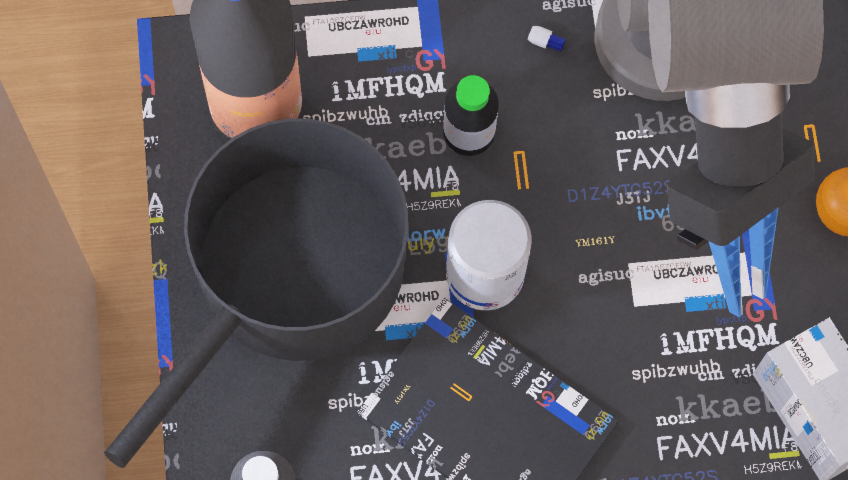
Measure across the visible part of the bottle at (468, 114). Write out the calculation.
True span: about 4.9 cm
Endpoints: (444, 112), (496, 118)
Span in pixels = sqrt((496 - 444)^2 + (118 - 112)^2) = 52 px
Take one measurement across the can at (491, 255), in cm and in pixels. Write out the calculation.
True span: about 7.1 cm
Endpoints: (448, 247), (527, 263)
Span in pixels = sqrt((527 - 448)^2 + (263 - 247)^2) = 81 px
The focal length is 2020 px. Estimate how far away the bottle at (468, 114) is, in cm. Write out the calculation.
Distance from the camera = focal length * true span / span in pixels = 2020 * 4.9 / 52 = 190.3 cm
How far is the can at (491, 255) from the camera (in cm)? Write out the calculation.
Distance from the camera = focal length * true span / span in pixels = 2020 * 7.1 / 81 = 177.1 cm
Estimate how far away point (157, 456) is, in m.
2.716
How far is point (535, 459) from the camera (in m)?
1.840
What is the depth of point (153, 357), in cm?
275.9
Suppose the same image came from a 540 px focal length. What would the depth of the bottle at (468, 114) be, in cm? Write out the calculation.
Distance from the camera = focal length * true span / span in pixels = 540 * 4.9 / 52 = 50.9 cm
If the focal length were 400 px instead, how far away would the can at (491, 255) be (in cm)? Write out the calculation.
Distance from the camera = focal length * true span / span in pixels = 400 * 7.1 / 81 = 35.1 cm
